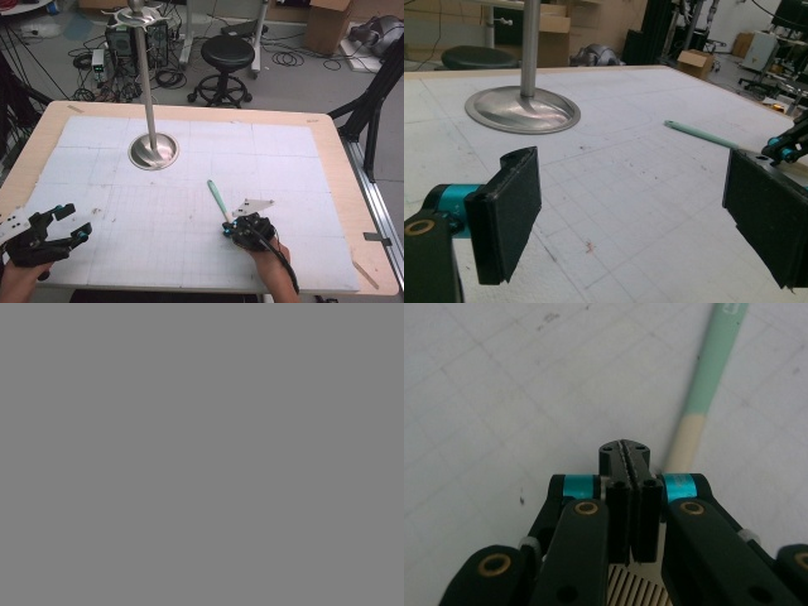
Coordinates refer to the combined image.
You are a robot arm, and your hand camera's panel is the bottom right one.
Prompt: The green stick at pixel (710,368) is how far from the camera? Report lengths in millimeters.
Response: 135 millimeters

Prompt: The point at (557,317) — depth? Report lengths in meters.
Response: 0.150 meters

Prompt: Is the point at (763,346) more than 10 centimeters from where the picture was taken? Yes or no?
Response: yes

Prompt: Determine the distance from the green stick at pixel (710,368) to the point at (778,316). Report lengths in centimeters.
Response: 5.3 centimeters

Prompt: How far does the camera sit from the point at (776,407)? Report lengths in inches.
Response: 5.0 inches

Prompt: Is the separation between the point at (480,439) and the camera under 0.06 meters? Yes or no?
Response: no

